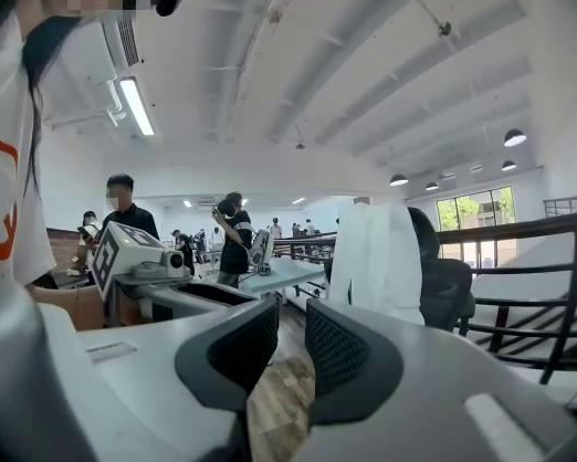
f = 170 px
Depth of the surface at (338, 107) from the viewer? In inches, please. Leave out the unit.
123.1
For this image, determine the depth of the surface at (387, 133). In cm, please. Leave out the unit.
390.3
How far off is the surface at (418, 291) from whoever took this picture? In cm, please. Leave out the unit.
30.1
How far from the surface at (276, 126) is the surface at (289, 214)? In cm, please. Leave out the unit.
309.4
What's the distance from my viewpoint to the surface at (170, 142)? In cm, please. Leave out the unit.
316.2
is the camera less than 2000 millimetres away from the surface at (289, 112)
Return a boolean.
false
